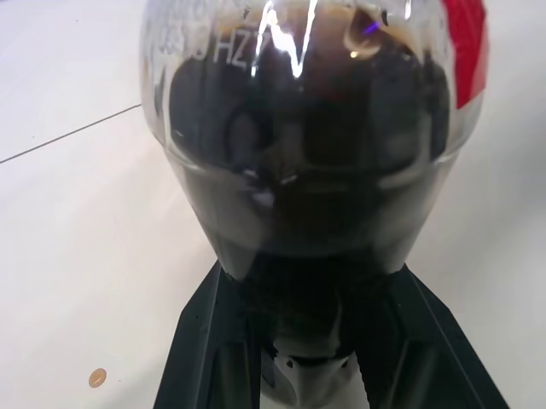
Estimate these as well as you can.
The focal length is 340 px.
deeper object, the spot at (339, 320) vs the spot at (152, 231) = The spot at (152, 231)
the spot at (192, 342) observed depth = 6.0 cm
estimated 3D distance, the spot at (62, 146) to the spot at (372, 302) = 24.2 cm
